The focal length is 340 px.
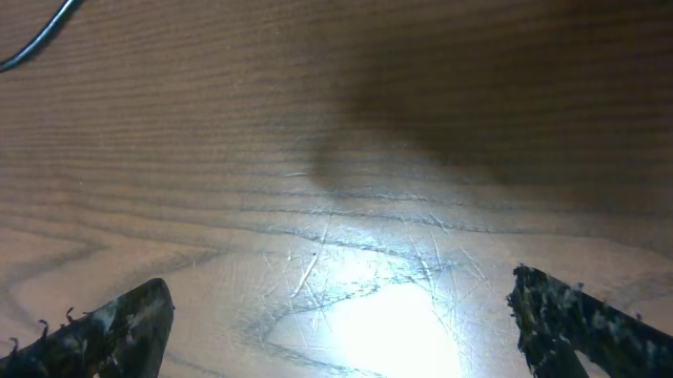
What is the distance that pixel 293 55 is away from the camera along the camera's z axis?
0.147m

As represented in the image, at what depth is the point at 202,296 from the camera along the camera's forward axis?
0.182m

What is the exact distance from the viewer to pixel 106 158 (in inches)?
7.28

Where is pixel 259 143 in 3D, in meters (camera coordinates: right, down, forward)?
(-0.034, -0.021, 0.158)

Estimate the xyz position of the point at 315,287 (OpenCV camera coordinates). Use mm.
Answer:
(-8, 47, 162)

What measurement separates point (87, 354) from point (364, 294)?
112mm

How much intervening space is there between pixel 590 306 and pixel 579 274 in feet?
0.228

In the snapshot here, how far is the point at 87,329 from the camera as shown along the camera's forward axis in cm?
6.5

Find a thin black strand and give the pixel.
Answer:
(40, 37)

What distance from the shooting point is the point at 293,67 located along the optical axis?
0.148m

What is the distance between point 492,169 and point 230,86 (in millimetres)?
120

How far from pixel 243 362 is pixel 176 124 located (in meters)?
0.130

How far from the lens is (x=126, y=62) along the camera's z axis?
17.2 cm

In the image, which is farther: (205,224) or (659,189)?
(205,224)

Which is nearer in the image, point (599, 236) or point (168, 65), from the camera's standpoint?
point (599, 236)

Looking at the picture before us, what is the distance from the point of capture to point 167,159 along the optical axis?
0.174 meters

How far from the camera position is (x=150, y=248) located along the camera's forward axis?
186mm

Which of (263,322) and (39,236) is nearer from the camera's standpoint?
(263,322)
